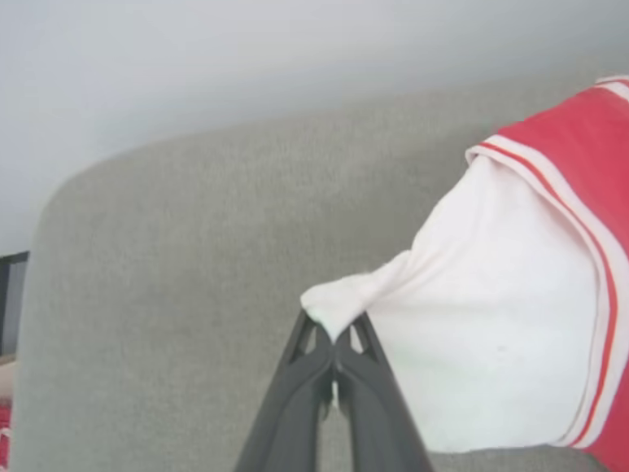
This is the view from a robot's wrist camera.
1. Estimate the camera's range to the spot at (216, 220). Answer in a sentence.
The camera is separated from the spot at (216, 220) by 11.9 inches.
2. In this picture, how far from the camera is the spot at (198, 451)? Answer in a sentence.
From the lens, the spot at (198, 451) is about 9.8 inches away.
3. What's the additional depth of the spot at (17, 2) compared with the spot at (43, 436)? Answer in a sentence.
With the spot at (43, 436) set to zero depth, the spot at (17, 2) sits at 2.6 inches.
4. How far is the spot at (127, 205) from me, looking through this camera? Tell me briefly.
The depth at the spot at (127, 205) is 12.7 inches.
